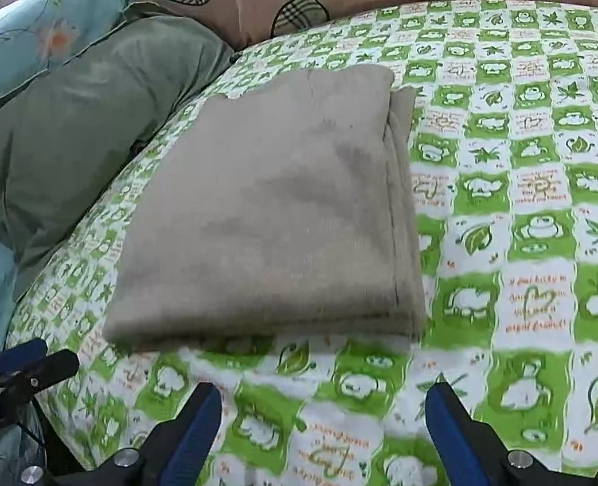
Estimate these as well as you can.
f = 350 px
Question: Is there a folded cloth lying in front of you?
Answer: Yes, there is.

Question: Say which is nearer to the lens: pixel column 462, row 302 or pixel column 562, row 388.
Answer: pixel column 562, row 388

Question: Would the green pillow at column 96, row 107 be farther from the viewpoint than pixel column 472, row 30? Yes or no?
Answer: Yes

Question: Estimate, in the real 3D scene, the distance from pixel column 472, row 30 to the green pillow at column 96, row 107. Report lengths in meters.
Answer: Best guess: 0.579 m.

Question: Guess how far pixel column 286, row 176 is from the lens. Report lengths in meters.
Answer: About 0.221 m from the camera.

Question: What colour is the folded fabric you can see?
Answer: The folded fabric is a greyish beige.

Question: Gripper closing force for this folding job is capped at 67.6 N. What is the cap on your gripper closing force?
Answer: 67.6 N

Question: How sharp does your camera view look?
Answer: Slightly soft and grainy.

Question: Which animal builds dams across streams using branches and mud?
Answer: Beavers build dams across streams using branches and mud.

